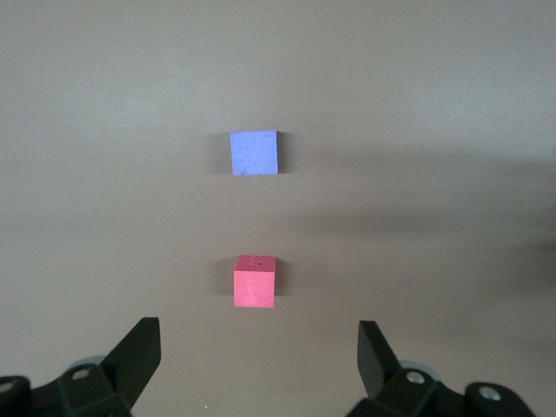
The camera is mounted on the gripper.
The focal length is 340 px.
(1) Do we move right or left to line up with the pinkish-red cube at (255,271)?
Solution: left
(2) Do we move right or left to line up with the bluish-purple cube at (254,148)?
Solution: left
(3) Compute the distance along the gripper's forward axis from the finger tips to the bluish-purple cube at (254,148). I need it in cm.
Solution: 30.0 cm
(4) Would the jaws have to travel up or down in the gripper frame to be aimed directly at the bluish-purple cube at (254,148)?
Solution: up
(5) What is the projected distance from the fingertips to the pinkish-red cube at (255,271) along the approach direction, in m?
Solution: 0.333 m
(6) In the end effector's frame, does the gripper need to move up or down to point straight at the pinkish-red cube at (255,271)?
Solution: down
